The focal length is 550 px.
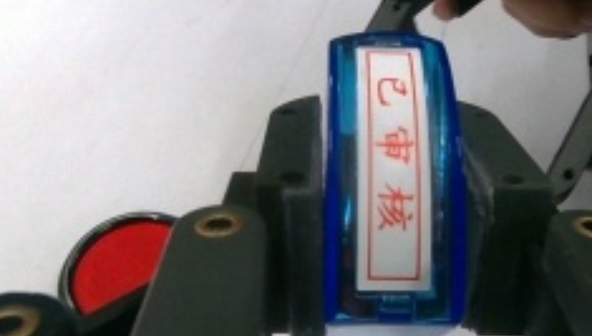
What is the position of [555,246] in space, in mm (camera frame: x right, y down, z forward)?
(37, 11, 74)

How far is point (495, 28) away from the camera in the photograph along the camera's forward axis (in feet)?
1.331

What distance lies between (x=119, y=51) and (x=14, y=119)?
0.082m

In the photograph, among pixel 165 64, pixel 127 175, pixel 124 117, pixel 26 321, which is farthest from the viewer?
pixel 165 64

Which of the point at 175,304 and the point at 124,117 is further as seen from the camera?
the point at 124,117

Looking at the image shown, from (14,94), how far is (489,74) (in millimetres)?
308

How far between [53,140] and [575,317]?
12.45 inches

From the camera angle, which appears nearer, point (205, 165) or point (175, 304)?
point (175, 304)

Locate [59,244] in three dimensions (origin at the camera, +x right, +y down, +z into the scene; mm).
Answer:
(-117, 38, 279)

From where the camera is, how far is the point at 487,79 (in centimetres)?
36.7

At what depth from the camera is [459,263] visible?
9.3 cm

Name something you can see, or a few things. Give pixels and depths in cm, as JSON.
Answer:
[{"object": "blue stamp", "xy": [391, 190], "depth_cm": 9.5}]

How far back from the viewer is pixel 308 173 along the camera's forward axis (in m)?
0.089

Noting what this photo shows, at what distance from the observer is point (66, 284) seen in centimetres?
24.8

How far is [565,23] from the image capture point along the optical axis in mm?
198

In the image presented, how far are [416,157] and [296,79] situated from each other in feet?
0.899

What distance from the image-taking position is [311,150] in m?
0.096

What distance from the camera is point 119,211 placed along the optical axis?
0.962 ft
